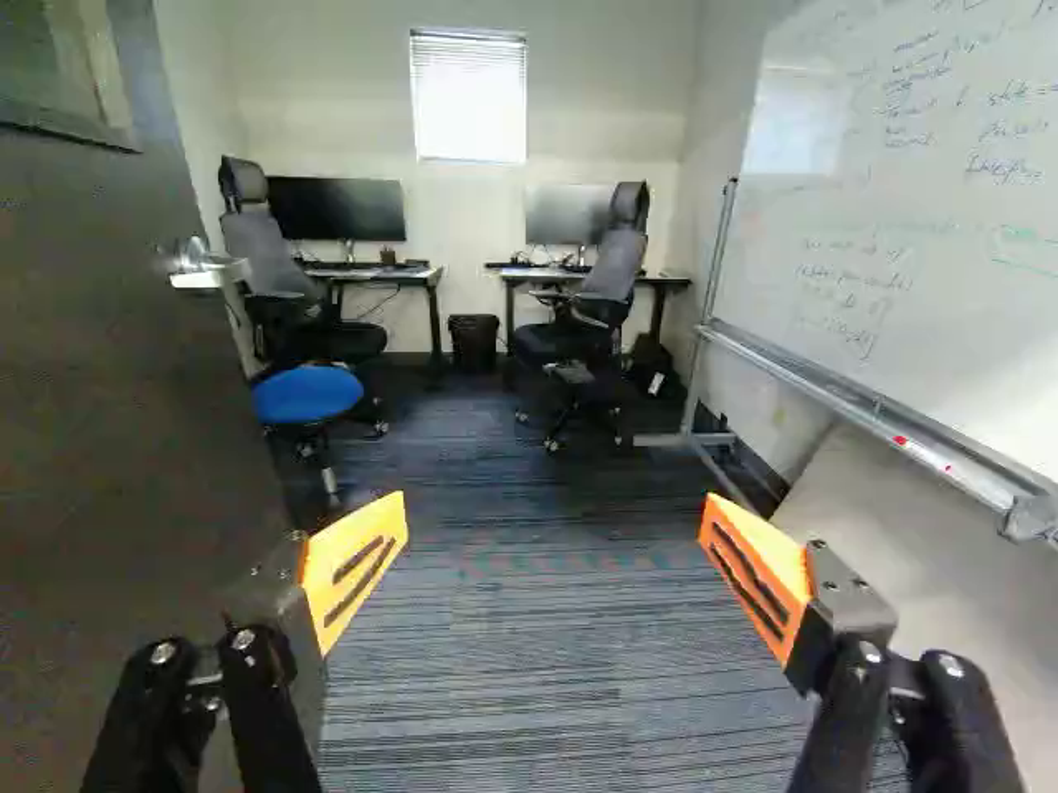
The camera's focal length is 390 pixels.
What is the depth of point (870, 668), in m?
0.097
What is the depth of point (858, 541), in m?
1.144
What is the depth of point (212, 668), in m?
0.100
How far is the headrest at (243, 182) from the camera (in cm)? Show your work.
Physical span ≈ 18.4 cm
Endpoints: (243, 161), (243, 205)
Span in the image = 205 - 161 = 44 px
Distance from the camera = focal length × physical span / span in the image = 390 × 18.4 / 44 = 163.1 cm
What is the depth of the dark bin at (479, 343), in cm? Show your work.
Physical span ≈ 30.3 cm
Endpoints: (453, 343), (495, 343)
Span in the image = 495 - 453 = 42 px
Distance from the camera = focal length × physical span / span in the image = 390 × 30.3 / 42 = 281.4 cm
